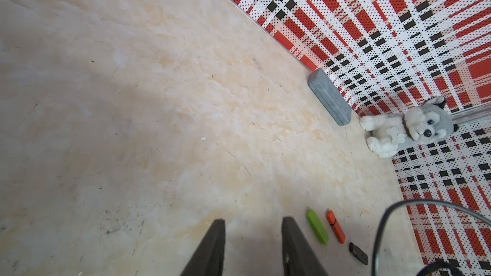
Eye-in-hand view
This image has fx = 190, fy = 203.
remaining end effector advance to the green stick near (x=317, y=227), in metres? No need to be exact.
0.15 m
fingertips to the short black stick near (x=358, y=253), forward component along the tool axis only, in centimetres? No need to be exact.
16 cm
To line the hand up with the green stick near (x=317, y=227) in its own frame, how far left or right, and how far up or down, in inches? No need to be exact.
right by 4 in; down by 8 in
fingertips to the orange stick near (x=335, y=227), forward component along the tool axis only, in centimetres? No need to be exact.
17 cm
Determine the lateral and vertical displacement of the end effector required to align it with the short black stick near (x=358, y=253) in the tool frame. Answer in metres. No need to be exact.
right by 0.21 m; down by 0.30 m
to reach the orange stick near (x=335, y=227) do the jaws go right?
yes
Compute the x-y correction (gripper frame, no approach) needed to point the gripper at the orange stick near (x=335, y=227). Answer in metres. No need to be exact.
right by 0.16 m; down by 0.24 m
